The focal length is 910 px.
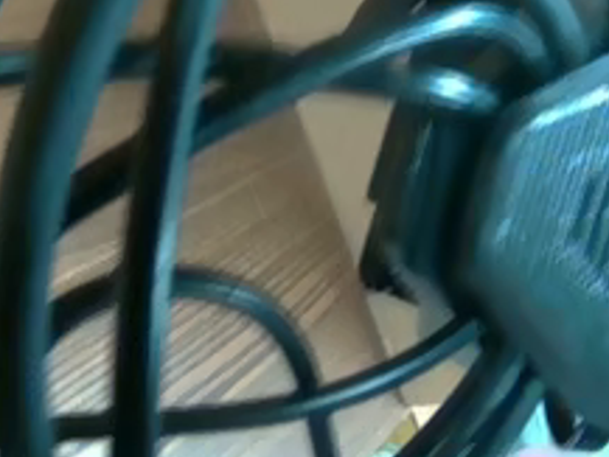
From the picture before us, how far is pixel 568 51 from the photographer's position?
10.1 centimetres

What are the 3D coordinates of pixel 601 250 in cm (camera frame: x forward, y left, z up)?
(11.1, -3.6, -0.3)

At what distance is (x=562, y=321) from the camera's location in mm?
108

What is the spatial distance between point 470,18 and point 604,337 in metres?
0.047

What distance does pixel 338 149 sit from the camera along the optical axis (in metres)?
0.865

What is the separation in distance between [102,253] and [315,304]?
25.3 centimetres

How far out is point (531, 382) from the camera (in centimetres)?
12.3

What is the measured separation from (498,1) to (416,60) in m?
0.014

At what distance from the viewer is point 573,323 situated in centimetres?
11.0

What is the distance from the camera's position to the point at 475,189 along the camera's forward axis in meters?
0.092

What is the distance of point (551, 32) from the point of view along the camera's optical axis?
3.94 inches

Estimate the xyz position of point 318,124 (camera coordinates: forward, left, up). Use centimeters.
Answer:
(86.7, -1.2, 9.8)

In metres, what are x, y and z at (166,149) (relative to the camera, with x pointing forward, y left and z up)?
(0.068, 0.010, 0.006)

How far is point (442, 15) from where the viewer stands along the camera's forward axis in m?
0.091

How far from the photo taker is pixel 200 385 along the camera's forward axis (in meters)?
0.670
